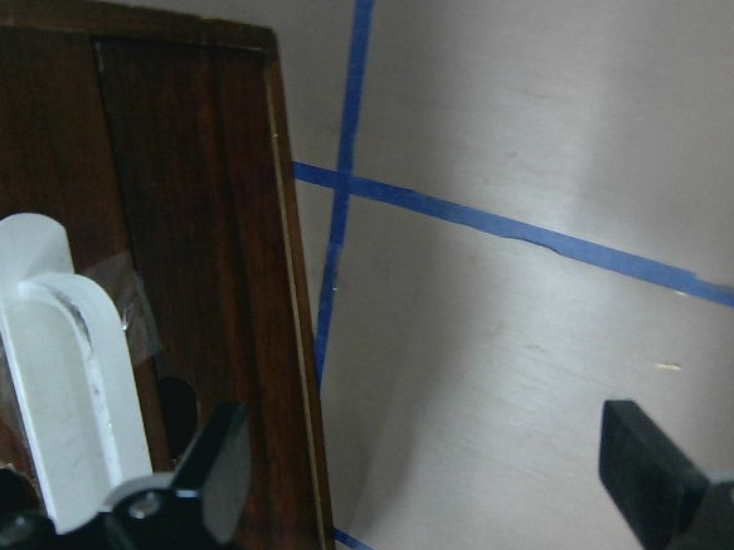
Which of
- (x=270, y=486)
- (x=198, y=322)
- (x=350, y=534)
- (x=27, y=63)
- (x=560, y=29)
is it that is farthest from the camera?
(x=350, y=534)

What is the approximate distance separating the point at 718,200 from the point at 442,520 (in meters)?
0.230

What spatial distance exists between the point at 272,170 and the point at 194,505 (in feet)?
0.742

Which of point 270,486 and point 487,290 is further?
point 270,486

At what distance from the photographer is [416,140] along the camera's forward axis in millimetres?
288

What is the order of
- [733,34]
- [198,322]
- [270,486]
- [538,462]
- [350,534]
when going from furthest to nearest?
[350,534] > [270,486] > [538,462] > [198,322] > [733,34]

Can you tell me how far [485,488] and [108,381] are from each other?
0.218m

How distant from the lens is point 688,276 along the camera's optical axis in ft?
0.805

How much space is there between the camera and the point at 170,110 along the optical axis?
9.83 inches

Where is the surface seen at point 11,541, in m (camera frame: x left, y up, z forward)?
(0.054, -0.041, 0.091)

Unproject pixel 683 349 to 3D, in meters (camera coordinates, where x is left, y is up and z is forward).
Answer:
(-0.138, -0.033, 0.254)

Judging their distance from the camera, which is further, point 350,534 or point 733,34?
point 350,534

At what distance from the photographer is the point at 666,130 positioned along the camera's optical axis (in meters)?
0.234

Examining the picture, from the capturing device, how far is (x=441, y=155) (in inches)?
11.17

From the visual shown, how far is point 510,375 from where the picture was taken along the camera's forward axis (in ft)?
0.980

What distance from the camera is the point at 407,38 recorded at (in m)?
0.275

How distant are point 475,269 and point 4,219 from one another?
19.9 cm

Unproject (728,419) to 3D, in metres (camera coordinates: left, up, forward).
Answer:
(-0.158, -0.063, 0.253)

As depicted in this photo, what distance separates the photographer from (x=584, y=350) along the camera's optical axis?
0.276m

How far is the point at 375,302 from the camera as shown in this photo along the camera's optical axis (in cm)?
32.6

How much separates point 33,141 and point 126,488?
120mm

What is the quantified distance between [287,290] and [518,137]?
14.8 centimetres

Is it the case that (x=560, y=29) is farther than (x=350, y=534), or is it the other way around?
(x=350, y=534)
